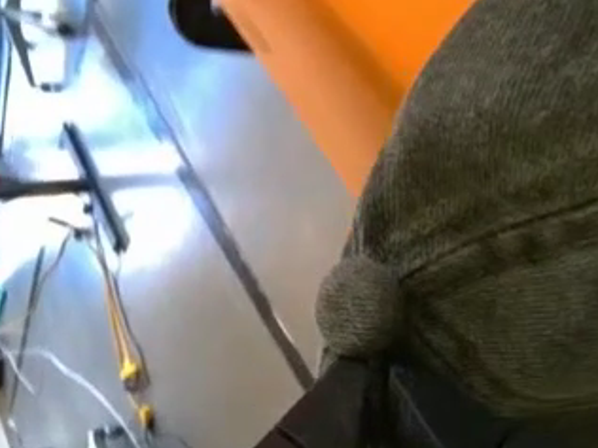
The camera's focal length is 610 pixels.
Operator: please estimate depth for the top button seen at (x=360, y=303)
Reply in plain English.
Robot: Looks like 9.8 cm.
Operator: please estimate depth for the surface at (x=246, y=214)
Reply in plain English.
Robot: Looks like 197.1 cm.
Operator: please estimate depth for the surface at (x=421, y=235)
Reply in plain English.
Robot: Looks like 10.5 cm.
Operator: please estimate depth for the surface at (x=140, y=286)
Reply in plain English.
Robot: Looks like 265.3 cm.
